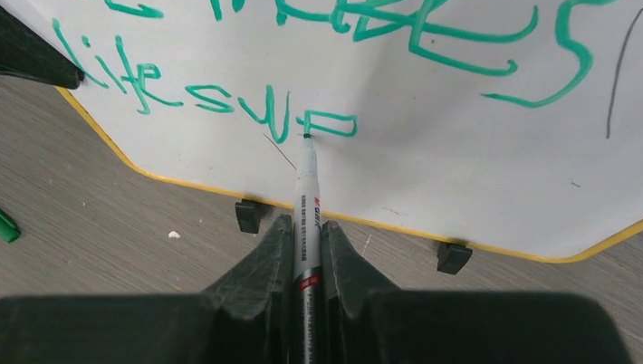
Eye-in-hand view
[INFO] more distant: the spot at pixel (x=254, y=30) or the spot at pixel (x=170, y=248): the spot at pixel (x=170, y=248)
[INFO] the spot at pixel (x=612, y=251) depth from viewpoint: 0.262 m
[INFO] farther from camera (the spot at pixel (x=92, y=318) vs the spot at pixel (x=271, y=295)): the spot at pixel (x=271, y=295)
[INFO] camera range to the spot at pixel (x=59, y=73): 0.177 m
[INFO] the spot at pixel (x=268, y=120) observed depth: 0.183 m
